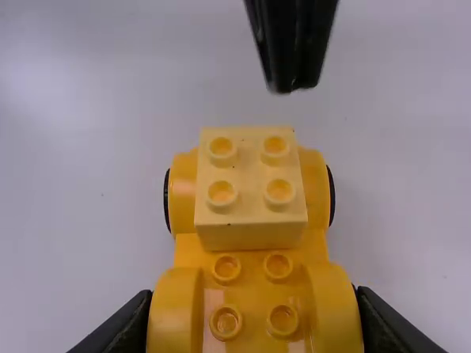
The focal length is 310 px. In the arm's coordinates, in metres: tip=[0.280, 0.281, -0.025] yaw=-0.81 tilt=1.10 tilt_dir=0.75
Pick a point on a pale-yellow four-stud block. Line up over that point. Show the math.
Pale-yellow four-stud block: pixel (251, 186)
Spot straight below the gripper: (256, 307)
Gap right in the picture ~ -0.001 m
Gap up in the picture ~ 0.025 m
Picture right, in the arm's axes = (cos(yaw), sin(yaw)) = (cos(-0.81), sin(-0.81)) = (0.689, -0.724)
Picture up, in the arm's axes = (-sin(yaw), cos(yaw)) = (0.724, 0.689)
Move = gap right * picture right + gap up * picture up = -0.001 * (0.689, -0.724) + 0.025 * (0.724, 0.689) = (0.017, 0.018) m
Target = tip + move = (0.280, 0.281) + (0.017, 0.018) = (0.297, 0.299) m
Distance to move = sqrt(0.017**2 + 0.018**2) = 0.025 m
Lined up already (within 0.02 m)? 0.025 >= 0.02, so no
